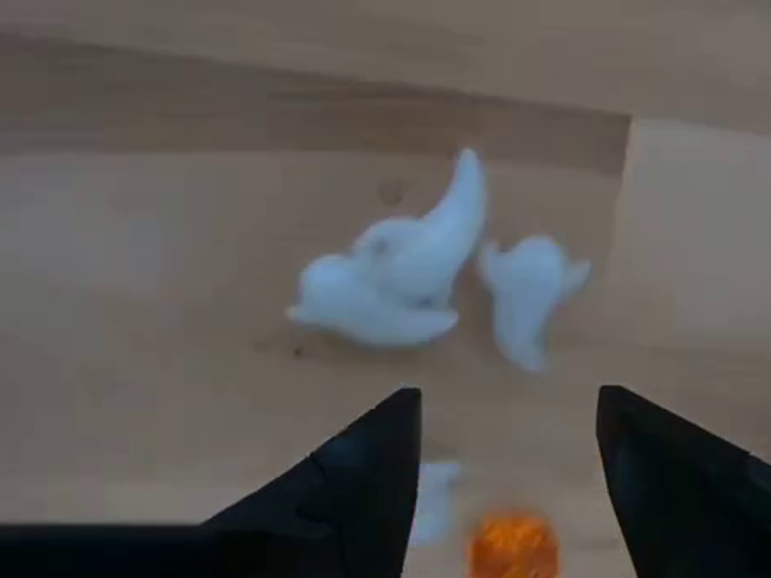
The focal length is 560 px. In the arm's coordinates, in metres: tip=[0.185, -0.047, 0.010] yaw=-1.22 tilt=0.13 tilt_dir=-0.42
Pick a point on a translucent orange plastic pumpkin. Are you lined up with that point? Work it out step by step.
Translucent orange plastic pumpkin: pixel (515, 544)
Where the gripper would land: (497, 363)
Gap right in the picture ≈ 0.006 m
Gap up in the picture ≈ -0.048 m
Picture right, in the arm's axes = (cos(yaw), sin(yaw)) = (cos(-1.22), sin(-1.22)) = (0.344, -0.939)
Picture up, in the arm's axes = (-sin(yaw), cos(yaw)) = (0.939, 0.344)
Move = gap right × picture right + gap up × picture up = 0.006 × (0.344, -0.939) + (-0.048) × (0.939, 0.344) = (-0.043, -0.022) m
New position = tip + move = (0.185, -0.047) + (-0.043, -0.022) = (0.142, -0.069) m
Length of the move = √((-0.043)² + (-0.022)²) = 0.048 m
Lined up (within 0.02 m)? 0.048 ≥ 0.02, so no
